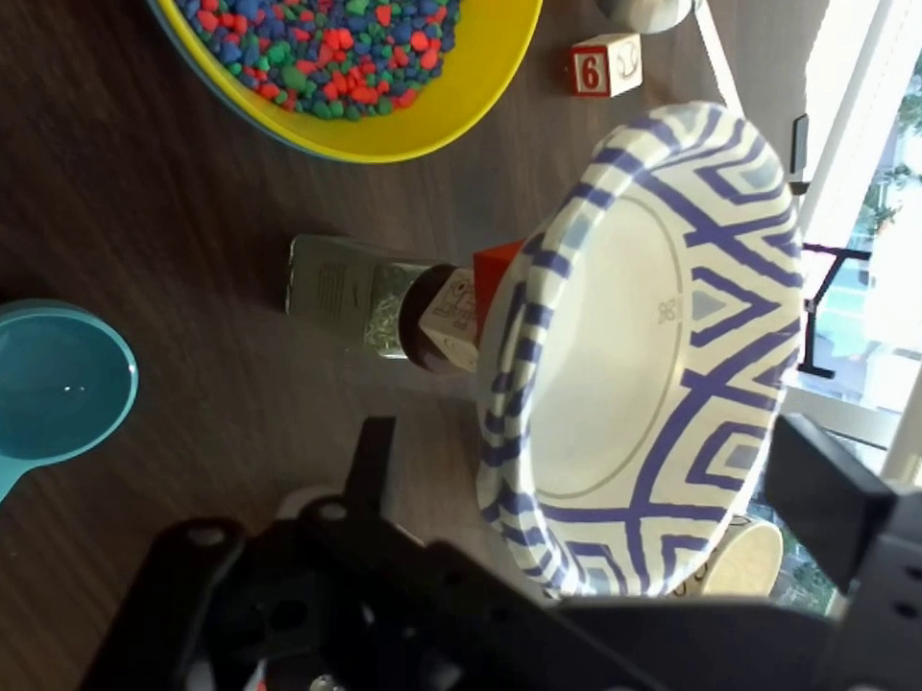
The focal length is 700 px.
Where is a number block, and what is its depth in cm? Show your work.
Pixel: (607, 63)
Edges: (570, 68), (640, 63)
Size in pixels = √((640 − 570)² + (68 − 63)²) = 70 px
True size ≈ 4.1 cm
Depth = focal length × true size ÷ size in pixels = 700 × 4.1 ÷ 70 = 41.0 cm
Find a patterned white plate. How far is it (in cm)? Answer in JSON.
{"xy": [641, 334], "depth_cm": 23.9}
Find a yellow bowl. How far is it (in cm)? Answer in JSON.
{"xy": [401, 135], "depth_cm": 27.7}
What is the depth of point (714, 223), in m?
0.220
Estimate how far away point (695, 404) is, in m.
0.253
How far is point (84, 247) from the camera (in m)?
0.277
